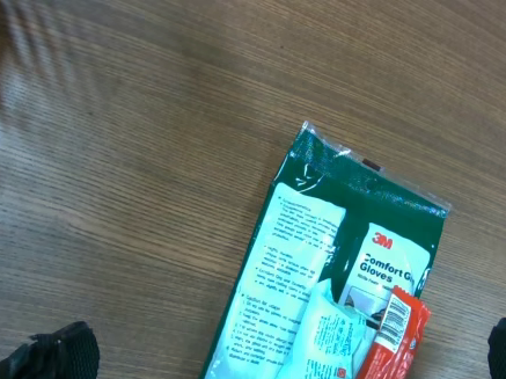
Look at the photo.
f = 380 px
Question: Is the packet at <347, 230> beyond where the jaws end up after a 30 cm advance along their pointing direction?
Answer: No

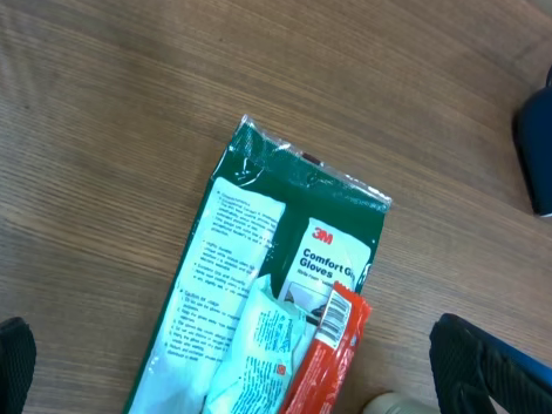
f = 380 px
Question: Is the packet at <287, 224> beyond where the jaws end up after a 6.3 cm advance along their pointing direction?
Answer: Yes

